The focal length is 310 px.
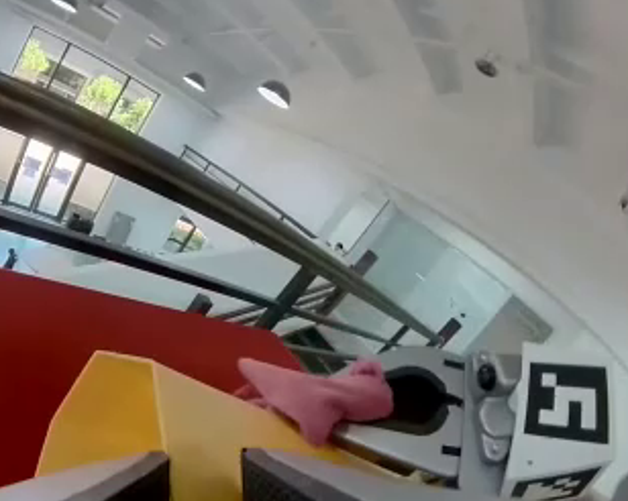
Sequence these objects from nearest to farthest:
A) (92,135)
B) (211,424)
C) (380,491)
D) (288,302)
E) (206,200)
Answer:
(380,491)
(211,424)
(92,135)
(206,200)
(288,302)

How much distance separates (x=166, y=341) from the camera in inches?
17.95

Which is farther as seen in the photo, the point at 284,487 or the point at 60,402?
the point at 60,402

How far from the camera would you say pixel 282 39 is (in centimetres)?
440.7

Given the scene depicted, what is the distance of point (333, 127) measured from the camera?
5300 millimetres

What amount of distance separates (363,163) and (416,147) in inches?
35.40

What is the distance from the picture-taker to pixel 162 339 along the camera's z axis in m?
0.451

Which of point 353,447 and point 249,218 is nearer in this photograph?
point 353,447

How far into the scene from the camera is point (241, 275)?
271.9 centimetres

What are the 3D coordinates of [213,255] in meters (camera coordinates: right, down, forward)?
(-0.856, 0.029, 2.577)

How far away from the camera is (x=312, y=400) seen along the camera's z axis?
0.609 ft

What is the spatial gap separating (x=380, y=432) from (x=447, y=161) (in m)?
4.736

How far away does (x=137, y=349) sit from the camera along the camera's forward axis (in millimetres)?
386

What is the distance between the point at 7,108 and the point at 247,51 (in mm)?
5713

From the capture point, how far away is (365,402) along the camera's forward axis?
0.188 m

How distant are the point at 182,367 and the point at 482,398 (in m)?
0.405

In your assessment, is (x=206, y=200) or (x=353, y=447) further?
(x=206, y=200)

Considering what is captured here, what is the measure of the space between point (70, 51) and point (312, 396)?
7.040m

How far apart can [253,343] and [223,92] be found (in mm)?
6827

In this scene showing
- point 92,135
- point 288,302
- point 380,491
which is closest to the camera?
point 380,491

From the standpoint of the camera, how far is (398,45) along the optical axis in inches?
142.55

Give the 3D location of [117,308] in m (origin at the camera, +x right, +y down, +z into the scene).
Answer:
(-0.318, 0.090, 0.428)

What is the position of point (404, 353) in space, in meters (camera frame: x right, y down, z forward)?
(0.073, 0.077, 0.241)
